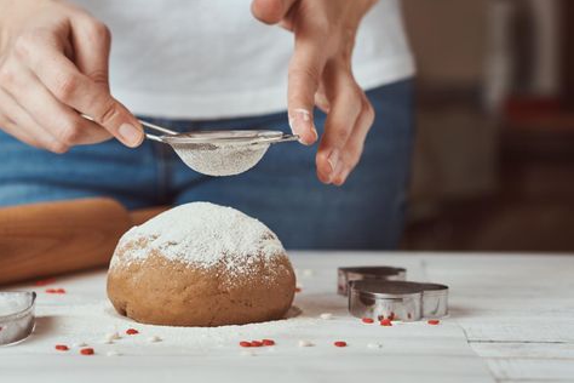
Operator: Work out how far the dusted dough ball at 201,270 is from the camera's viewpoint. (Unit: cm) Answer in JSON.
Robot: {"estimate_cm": 94.5}
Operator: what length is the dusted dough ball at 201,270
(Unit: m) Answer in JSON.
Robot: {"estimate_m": 0.120}
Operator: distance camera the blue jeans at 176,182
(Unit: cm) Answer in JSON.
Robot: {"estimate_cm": 123.5}
